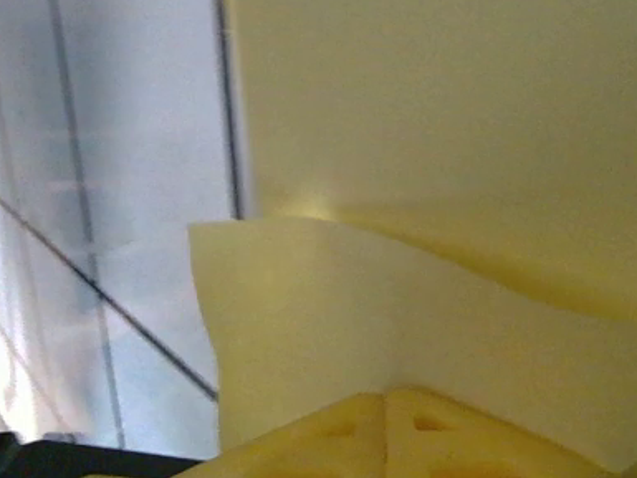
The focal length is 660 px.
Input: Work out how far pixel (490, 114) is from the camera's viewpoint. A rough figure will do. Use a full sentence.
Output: The depth of pixel (490, 114) is 7 cm.
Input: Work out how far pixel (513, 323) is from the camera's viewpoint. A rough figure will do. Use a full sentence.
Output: The depth of pixel (513, 323) is 8 cm.
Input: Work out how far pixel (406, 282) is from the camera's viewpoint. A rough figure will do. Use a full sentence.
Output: The depth of pixel (406, 282) is 9 cm.
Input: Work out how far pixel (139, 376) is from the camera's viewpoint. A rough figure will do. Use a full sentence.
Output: The depth of pixel (139, 376) is 21 cm.
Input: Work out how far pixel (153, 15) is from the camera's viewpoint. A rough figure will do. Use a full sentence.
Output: The depth of pixel (153, 15) is 14 cm.
